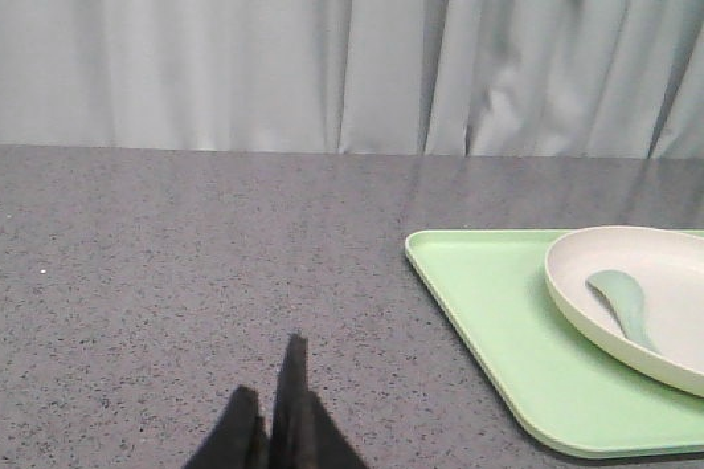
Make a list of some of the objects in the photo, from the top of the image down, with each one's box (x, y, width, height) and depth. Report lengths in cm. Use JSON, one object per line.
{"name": "green tray", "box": [405, 231, 299, 227], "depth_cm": 40.5}
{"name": "green spoon", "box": [586, 270, 73, 84], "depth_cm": 48.5}

